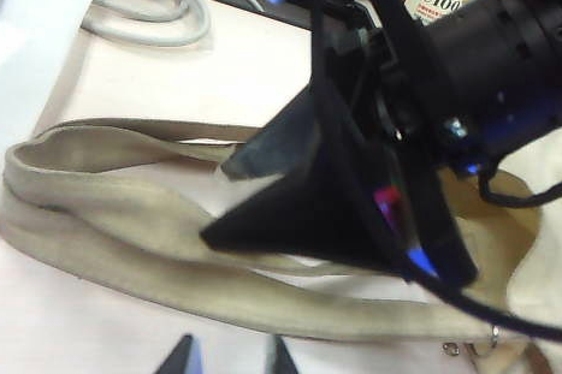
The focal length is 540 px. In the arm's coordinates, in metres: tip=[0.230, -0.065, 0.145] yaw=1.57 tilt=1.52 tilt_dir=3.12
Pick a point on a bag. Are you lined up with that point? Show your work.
Bag: at (89, 217)
Spot straight below the gripper: below the image
Error right in the image ~ -0.045 m
Error up in the image ~ 0.110 m
Image right, in the arm's axes = (cos(yaw), sin(yaw)) = (cos(1.57), sin(1.57)) = (0.001, 1.000)
Image up, in the arm's axes = (-sin(yaw), cos(yaw)) = (-1.000, 0.001)
Move = error right * image right + error up * image up = -0.045 * (0.001, 1.000) + 0.110 * (-1.000, 0.001) = (-0.110, -0.045) m
Goal = tip + move = (0.230, -0.065) + (-0.110, -0.045) = (0.120, -0.110) m
Distance to move = sqrt((-0.110)**2 + (-0.045)**2) = 0.119 m
Lined up (within 0.02 m)? 0.119 >= 0.02, so no
